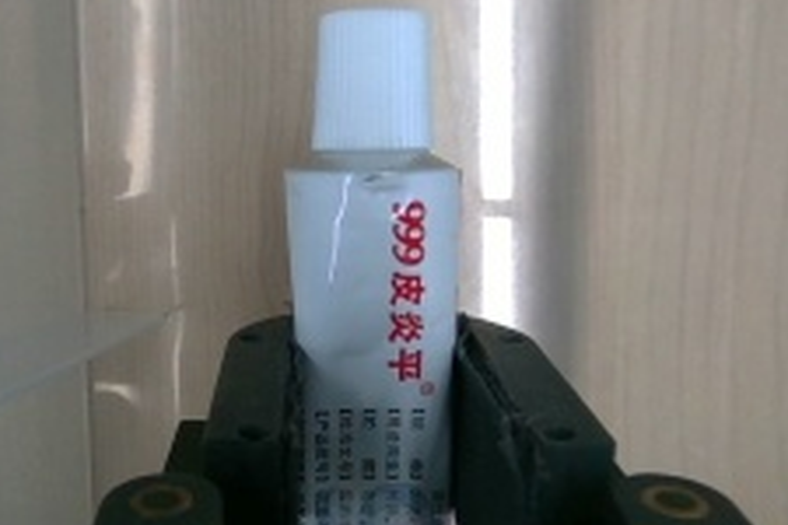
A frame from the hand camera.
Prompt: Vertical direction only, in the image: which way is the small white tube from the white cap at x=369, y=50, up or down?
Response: down

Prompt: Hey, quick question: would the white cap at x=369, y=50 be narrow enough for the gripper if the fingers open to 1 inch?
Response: yes

